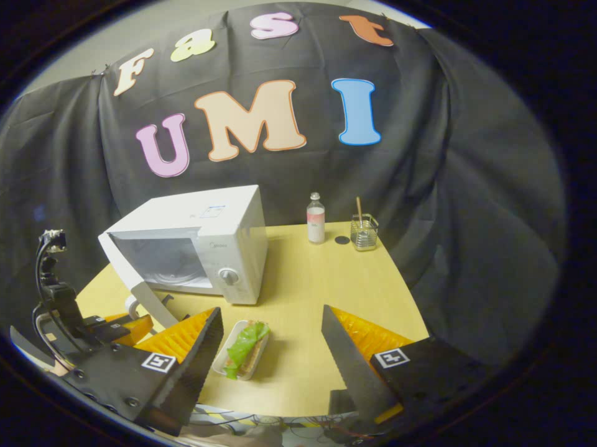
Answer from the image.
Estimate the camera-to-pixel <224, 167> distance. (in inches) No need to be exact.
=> 28
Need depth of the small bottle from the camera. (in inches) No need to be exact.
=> 27
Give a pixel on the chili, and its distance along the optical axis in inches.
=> Not in the image.
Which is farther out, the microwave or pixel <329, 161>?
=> pixel <329, 161>
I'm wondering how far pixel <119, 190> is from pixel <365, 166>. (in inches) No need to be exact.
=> 47
